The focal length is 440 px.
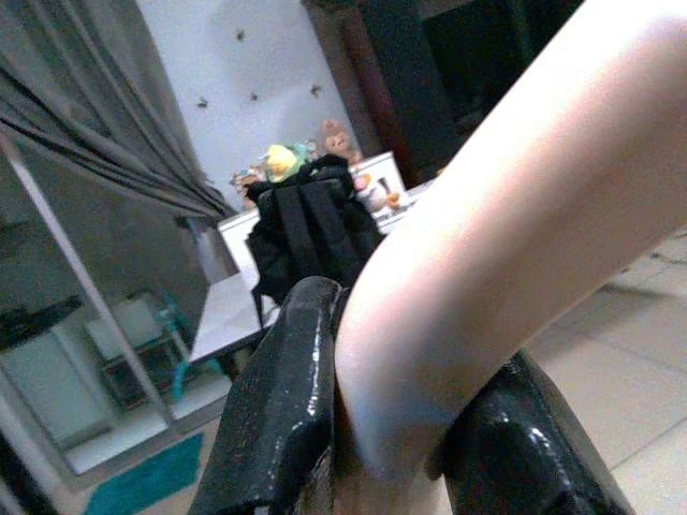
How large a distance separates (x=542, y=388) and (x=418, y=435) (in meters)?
0.02

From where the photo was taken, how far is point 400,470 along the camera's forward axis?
6.6 centimetres

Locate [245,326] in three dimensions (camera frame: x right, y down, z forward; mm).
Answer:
(-200, 155, 909)

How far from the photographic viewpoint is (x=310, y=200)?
799 mm

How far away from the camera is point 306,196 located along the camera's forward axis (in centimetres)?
80.0

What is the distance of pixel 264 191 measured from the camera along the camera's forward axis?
2.835 ft

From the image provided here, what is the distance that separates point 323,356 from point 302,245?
740 mm

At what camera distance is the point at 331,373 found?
0.201 ft

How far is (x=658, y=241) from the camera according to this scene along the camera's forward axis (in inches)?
2.49

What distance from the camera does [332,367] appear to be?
0.06m

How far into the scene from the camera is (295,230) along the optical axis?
31.43 inches

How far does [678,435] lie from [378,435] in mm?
1243

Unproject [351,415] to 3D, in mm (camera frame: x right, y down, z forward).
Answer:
(2, 24, 63)

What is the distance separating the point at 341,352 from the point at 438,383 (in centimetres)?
1.5

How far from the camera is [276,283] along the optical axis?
88.0 centimetres

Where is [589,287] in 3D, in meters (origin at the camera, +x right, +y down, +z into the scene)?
(0.034, 0.005, 0.060)

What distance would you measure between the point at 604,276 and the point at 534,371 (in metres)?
0.02

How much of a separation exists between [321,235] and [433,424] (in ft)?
2.44
